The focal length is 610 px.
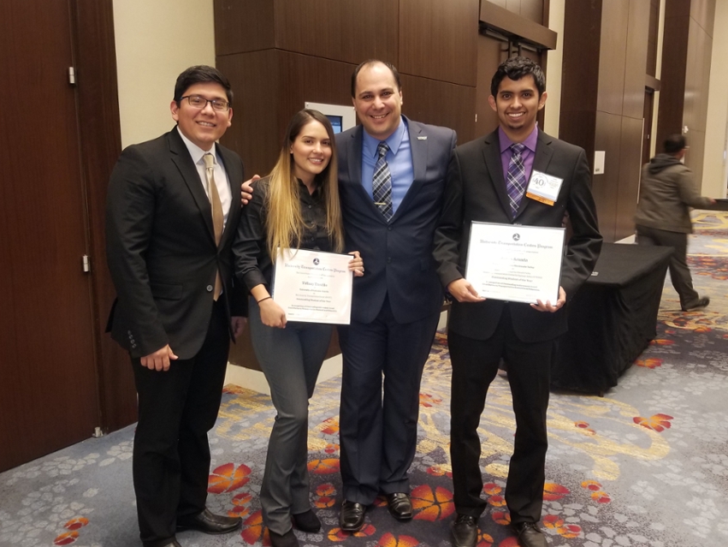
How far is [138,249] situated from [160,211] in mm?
143

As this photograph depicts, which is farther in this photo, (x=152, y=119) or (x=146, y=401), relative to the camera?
(x=152, y=119)

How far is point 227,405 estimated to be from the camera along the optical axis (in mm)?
3593

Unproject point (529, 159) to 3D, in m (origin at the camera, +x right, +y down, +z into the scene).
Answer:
(0.56, -0.38, 2.08)

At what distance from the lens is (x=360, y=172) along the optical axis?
7.43 ft

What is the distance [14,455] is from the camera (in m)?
2.88

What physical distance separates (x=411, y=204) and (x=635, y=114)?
8695 millimetres

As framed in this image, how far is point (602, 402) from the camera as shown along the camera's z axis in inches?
146

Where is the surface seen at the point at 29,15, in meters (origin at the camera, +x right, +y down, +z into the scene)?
(-1.51, -1.16, 2.72)

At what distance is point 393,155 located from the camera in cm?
228

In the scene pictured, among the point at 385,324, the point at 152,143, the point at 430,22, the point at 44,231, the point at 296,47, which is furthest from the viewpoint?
the point at 430,22

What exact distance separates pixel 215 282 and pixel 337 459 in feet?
4.26

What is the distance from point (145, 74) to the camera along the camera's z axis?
320cm

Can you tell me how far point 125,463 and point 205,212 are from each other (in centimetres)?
156

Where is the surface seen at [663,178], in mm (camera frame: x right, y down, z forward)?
(2671, -848, 5535)

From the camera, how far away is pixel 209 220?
201cm

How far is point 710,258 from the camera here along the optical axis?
8.93 m

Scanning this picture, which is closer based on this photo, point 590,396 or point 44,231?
point 44,231

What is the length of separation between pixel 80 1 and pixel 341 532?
263cm

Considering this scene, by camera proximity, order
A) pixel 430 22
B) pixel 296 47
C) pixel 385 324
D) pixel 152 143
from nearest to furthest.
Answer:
pixel 152 143 < pixel 385 324 < pixel 296 47 < pixel 430 22

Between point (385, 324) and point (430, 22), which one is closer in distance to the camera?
point (385, 324)

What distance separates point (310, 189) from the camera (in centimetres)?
220

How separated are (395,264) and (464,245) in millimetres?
268
